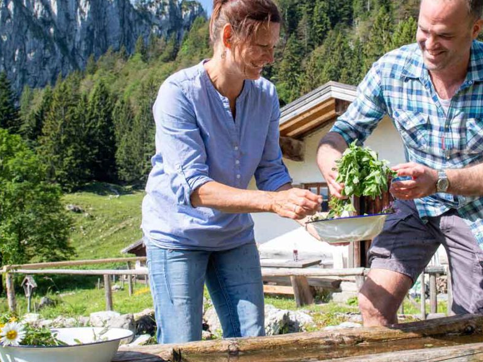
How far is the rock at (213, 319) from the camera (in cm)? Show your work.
Opposite edges: (209, 307), (219, 336)
Real span ≈ 39.9 cm
Span in the image = √((219 - 209)² + (336 - 307)²) = 31 px
Focal length ≈ 560 px
Depth = focal length × real span / span in the image = 560 × 39.9 / 31 = 720.8 cm
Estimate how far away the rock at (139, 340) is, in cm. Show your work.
Opposite edges: (127, 343), (154, 339)
Real span ≈ 32.3 cm
Span in the image = √((154 - 127)² + (343 - 339)²) = 27 px
Depth = focal length × real span / span in the image = 560 × 32.3 / 27 = 669.9 cm
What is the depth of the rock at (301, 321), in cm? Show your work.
Opposite edges: (289, 318), (313, 318)
Real span ≈ 31.4 cm
Span in the image = 313 - 289 = 24 px
Depth = focal length × real span / span in the image = 560 × 31.4 / 24 = 732.7 cm
